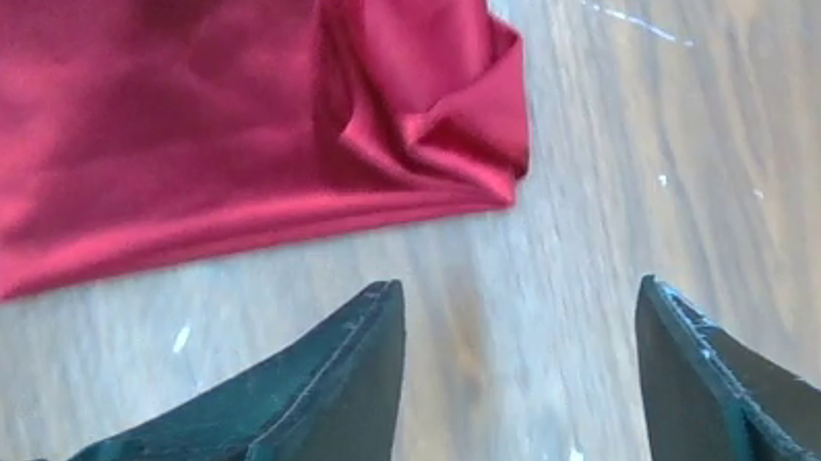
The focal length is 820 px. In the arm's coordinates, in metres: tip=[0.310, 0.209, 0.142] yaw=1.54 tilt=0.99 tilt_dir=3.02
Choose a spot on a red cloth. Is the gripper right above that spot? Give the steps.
Red cloth: at (185, 96)
Where the gripper would land: (467, 293)
Gap right in the image ≈ -0.096 m
Gap up in the image ≈ 0.065 m
Image right, in the arm's axes = (cos(yaw), sin(yaw)) = (cos(1.54), sin(1.54)) = (0.031, 1.000)
Image up, in the arm's axes = (-sin(yaw), cos(yaw)) = (-1.000, 0.031)
Move = gap right * image right + gap up * image up = -0.096 * (0.031, 1.000) + 0.065 * (-1.000, 0.031) = (-0.068, -0.094) m
Target = tip + move = (0.310, 0.209) + (-0.068, -0.094) = (0.242, 0.115) m
Length of the move = sqrt((-0.068)^2 + (-0.094)^2) = 0.116 m
Lined up (within 0.02 m)? 0.116 >= 0.02, so no
